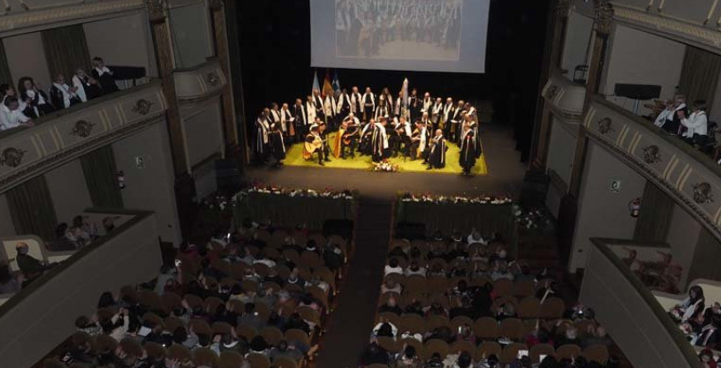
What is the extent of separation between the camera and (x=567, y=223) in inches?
551

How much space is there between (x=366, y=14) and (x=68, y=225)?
38.7 feet

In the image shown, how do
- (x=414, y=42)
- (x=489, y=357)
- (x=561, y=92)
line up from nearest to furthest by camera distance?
(x=489, y=357) < (x=561, y=92) < (x=414, y=42)

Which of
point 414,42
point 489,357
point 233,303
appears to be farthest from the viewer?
point 414,42

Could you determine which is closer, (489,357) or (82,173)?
(489,357)

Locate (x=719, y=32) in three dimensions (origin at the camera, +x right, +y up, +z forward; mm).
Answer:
(5808, 2457, 8633)

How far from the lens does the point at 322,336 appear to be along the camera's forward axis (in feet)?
38.6

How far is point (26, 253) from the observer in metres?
11.8

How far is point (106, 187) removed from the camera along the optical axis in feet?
50.5

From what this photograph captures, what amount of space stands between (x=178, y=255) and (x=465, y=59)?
11991mm

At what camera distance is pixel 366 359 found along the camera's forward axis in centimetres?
991

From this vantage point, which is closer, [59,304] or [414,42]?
[59,304]

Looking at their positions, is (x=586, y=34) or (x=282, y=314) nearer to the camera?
(x=282, y=314)

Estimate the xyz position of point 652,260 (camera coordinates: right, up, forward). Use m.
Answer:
(6.74, -1.77, 12.38)

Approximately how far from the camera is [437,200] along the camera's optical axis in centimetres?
1521

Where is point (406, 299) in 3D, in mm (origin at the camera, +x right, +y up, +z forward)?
(1003, -2492, 11687)

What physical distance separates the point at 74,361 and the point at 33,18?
656 cm

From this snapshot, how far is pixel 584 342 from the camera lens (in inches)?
400

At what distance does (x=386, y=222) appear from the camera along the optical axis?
15.6 metres

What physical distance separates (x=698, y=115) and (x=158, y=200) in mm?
13143

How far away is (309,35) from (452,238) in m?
10.8

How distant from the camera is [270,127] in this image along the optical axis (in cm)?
1871

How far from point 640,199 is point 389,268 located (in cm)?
630
